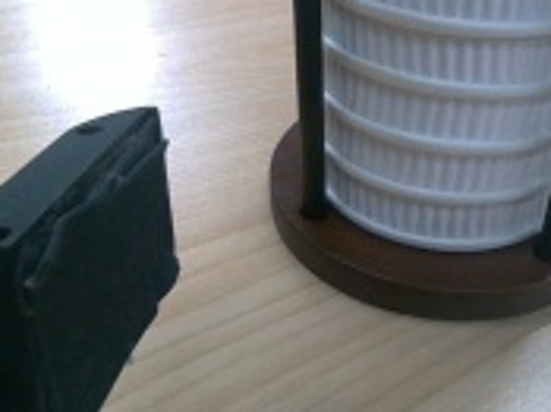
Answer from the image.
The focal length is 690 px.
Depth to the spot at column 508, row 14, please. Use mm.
135 mm

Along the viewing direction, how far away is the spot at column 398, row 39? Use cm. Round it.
15 cm

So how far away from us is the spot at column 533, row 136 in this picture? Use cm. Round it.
15 cm

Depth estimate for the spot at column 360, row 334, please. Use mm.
170 mm

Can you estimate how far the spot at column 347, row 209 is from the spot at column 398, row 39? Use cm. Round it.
5 cm

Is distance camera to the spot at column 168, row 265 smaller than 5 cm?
No

